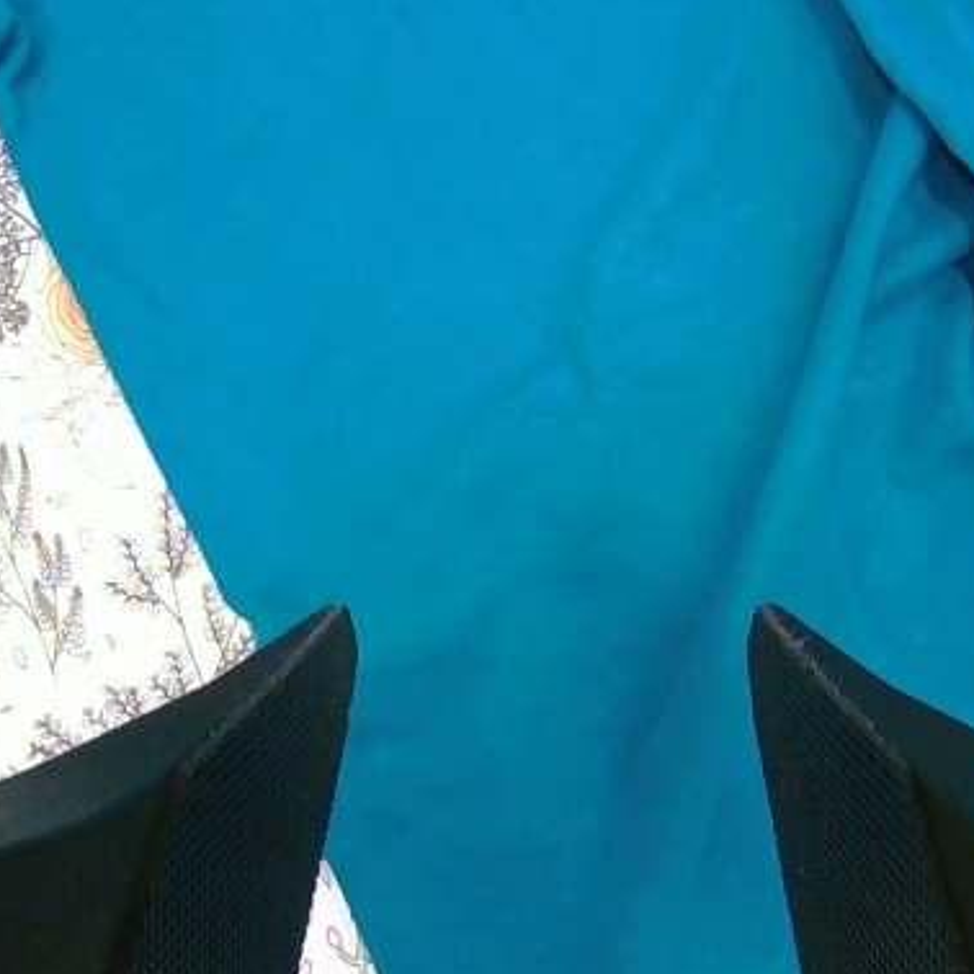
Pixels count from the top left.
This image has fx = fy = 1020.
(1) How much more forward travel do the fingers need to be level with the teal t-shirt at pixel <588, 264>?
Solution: Roughly 0.133 m ahead of the tips.
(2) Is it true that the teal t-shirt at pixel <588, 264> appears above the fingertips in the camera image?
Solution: Yep.
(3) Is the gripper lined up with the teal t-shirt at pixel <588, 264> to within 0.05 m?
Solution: Yep
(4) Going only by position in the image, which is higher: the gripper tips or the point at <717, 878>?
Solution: In the image, the gripper tips appear higher than the point at <717, 878>.
